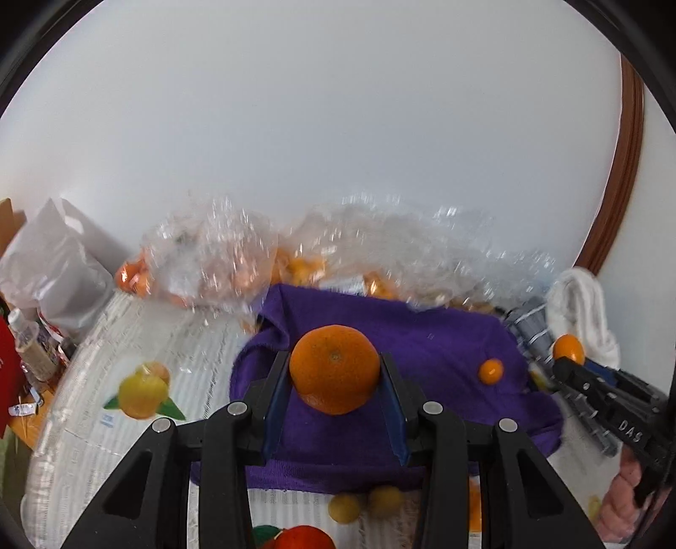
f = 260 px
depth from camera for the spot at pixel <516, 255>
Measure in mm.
378 millimetres or so.
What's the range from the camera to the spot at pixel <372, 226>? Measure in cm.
Somewhere near 34.1 centimetres.
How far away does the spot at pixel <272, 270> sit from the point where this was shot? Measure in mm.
The camera is 299 millimetres from the spot at pixel <272, 270>.
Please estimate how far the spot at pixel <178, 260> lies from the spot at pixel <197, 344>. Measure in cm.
Roughly 9.9 centimetres in a straight line.
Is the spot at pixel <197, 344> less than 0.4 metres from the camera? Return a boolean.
True
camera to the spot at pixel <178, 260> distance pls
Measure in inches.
About 10.2 inches.
